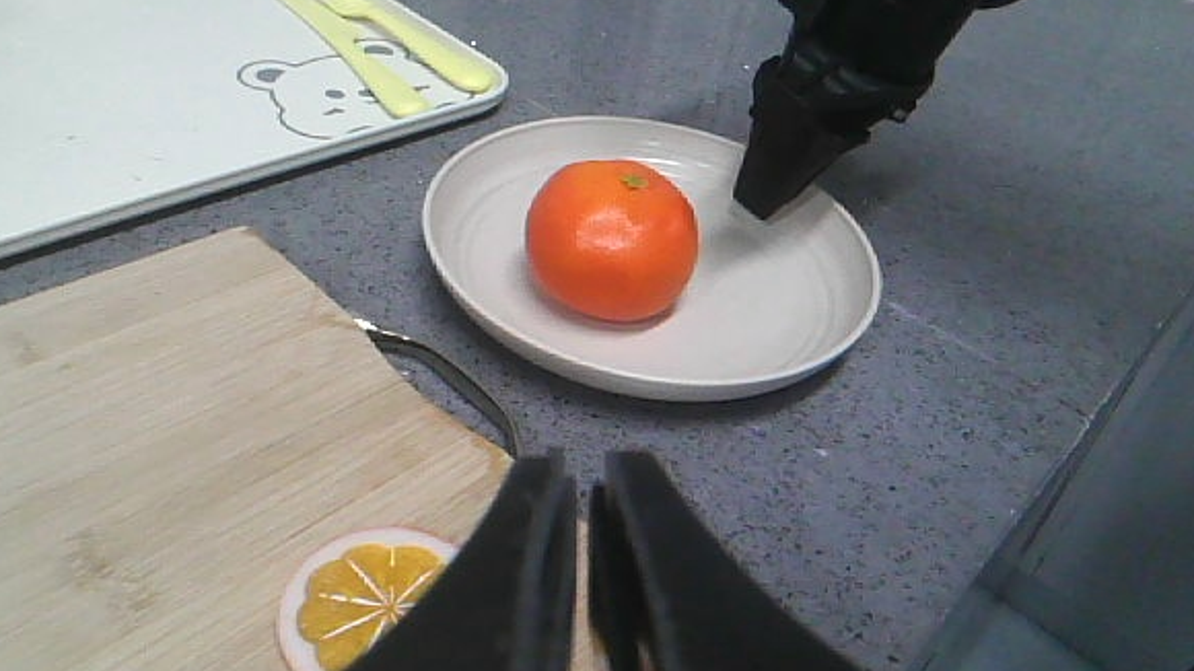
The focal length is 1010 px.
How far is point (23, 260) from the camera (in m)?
0.405
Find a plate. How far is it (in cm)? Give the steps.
Location: (781, 293)
Edge pixels: (422, 214), (876, 305)
Span in the image = sqrt((876 - 422)^2 + (305 - 214)^2) = 463 px
Real span: about 19.3 cm
Distance from the camera = focal length * real span / span in the image = 1010 * 19.3 / 463 = 42.1 cm
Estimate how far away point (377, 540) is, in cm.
30.0
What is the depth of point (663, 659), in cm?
7.7
